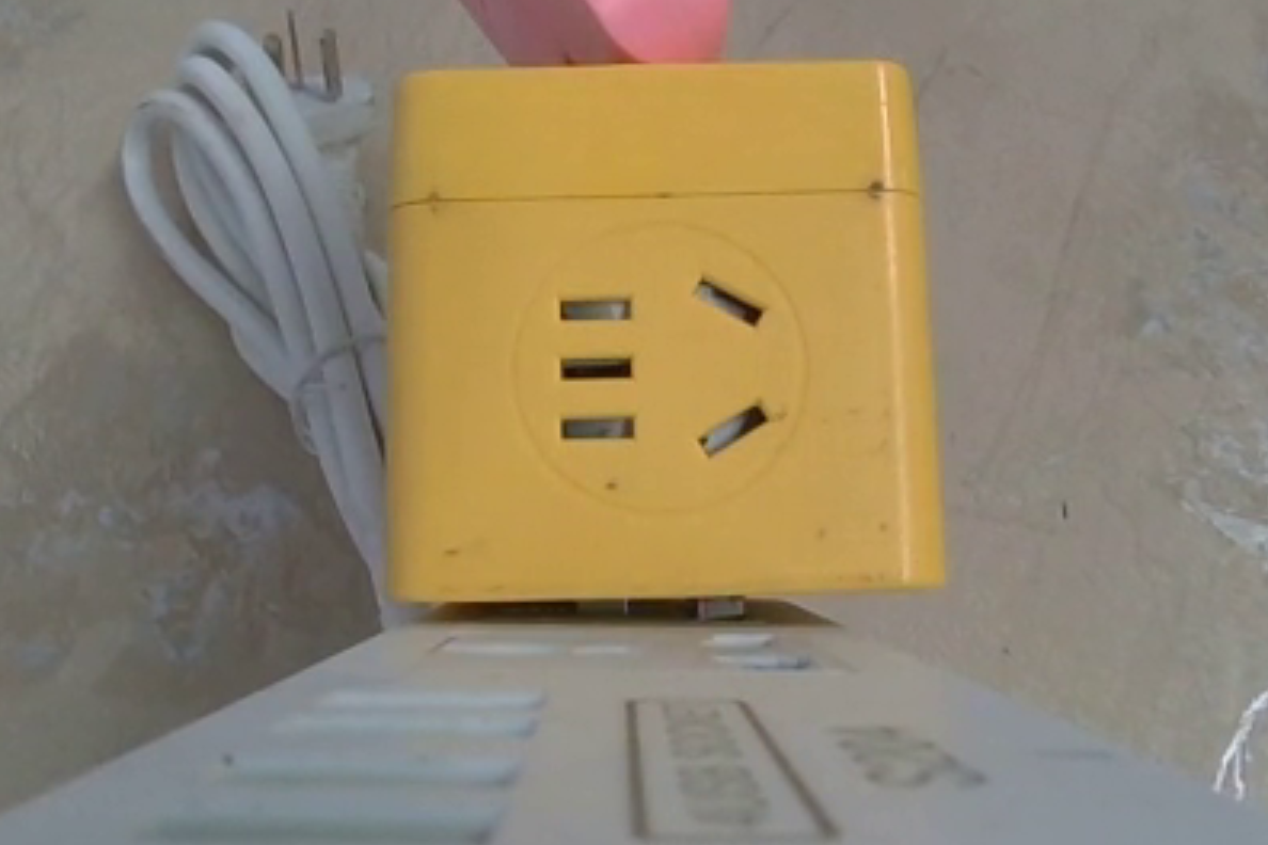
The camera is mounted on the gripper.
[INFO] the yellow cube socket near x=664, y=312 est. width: 5.6 cm
